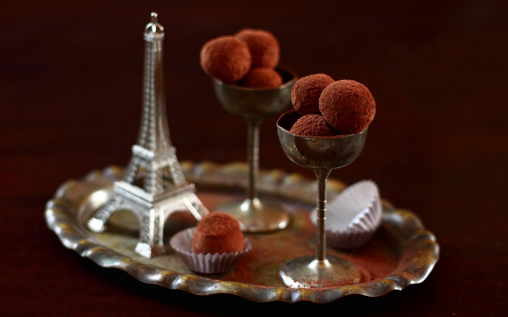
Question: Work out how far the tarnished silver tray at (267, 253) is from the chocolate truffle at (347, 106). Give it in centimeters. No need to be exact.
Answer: 12 cm

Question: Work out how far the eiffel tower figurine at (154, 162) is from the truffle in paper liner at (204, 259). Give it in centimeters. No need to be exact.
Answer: 8 cm

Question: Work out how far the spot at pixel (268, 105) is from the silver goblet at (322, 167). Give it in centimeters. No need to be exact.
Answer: 8 cm

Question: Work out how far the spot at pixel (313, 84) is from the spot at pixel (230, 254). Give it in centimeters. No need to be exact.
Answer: 10 cm

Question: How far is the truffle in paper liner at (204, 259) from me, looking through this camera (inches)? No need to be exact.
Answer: 22 in

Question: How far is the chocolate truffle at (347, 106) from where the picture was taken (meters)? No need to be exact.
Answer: 0.50 m

